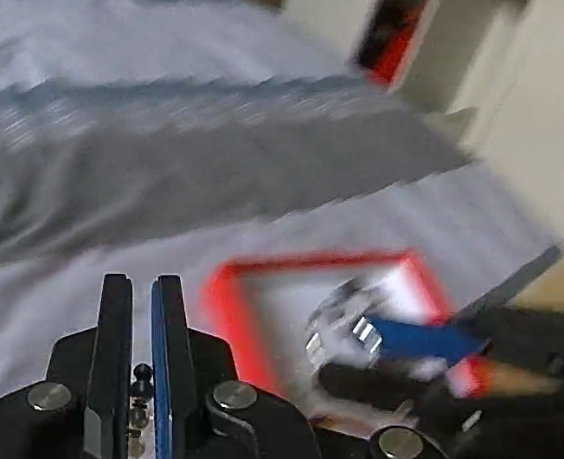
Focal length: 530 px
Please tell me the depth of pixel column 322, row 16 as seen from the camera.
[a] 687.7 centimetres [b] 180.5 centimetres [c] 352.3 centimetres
[b] 180.5 centimetres
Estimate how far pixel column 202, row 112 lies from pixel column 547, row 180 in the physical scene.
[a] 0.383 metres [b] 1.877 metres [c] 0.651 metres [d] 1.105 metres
[d] 1.105 metres
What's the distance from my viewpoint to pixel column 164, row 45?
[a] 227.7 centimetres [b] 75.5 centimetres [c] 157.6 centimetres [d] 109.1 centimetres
[b] 75.5 centimetres
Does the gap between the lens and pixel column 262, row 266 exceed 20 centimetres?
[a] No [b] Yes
[b] Yes
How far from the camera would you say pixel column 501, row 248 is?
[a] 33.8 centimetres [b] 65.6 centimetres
[b] 65.6 centimetres
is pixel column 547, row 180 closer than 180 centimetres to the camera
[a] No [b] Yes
[b] Yes
